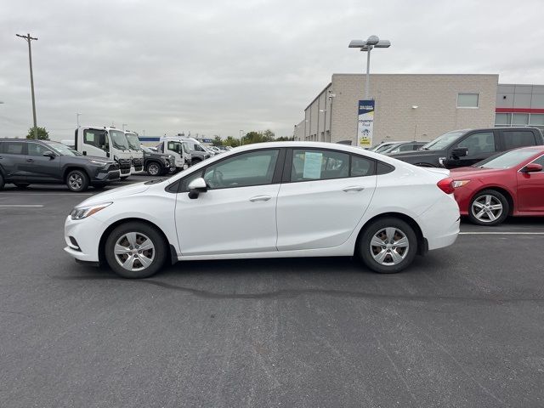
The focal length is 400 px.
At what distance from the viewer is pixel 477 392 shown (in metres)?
2.53

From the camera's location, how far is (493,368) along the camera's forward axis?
279 cm

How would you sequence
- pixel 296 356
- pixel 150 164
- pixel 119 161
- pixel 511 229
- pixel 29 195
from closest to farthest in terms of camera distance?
pixel 296 356
pixel 511 229
pixel 29 195
pixel 119 161
pixel 150 164

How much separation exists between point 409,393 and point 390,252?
2381 millimetres

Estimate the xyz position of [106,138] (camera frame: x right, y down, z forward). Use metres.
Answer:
(-6.82, -2.68, 16.33)

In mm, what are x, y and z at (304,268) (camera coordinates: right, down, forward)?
(414, 811, 5004)

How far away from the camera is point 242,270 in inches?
193

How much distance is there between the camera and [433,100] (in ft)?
118

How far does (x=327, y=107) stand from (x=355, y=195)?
3717cm

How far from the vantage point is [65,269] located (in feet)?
16.4

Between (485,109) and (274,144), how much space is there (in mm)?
37632

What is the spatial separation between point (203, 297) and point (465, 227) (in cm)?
551

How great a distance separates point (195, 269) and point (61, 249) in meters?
2.48

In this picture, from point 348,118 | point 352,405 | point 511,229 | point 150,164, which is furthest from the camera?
point 348,118

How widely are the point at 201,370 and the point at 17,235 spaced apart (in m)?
5.78

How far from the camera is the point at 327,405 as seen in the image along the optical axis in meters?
2.42

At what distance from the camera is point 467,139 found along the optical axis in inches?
392

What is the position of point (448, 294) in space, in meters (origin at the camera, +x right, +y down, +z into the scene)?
(1.85, 0.95, 4.14)

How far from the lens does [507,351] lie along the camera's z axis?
119 inches

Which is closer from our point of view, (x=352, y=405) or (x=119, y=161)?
(x=352, y=405)

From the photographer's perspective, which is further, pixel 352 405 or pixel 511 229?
pixel 511 229

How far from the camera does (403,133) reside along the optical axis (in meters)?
36.6
